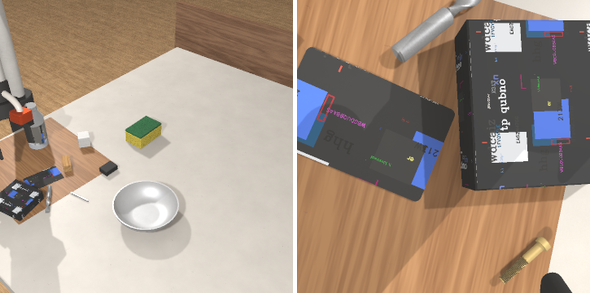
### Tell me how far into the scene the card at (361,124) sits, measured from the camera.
Roughly 6.4 inches

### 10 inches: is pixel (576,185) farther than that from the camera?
No

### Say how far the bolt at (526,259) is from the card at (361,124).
Roughly 4.5 inches

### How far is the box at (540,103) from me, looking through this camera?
Roughly 6.2 inches

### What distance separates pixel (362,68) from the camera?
Roughly 6.5 inches

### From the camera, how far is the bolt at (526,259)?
Roughly 6.8 inches

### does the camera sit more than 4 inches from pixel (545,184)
Yes

